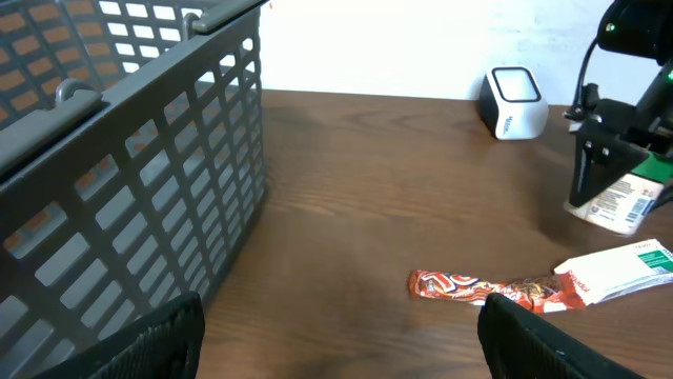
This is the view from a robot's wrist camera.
- How far do I shift left or right to line up with the red snack wrapper located at (543, 294) in mm?
- right by 213 mm
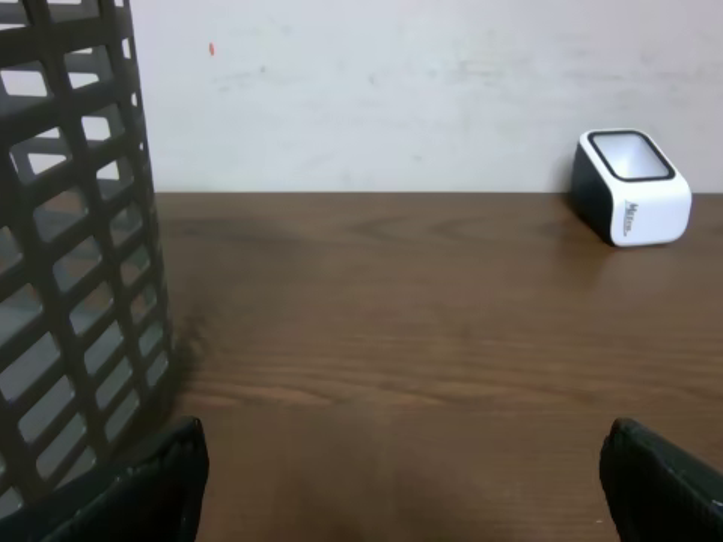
- How far do I shift left or right to line up with the grey basket located at (44, 354) in mm?
- left by 135 mm
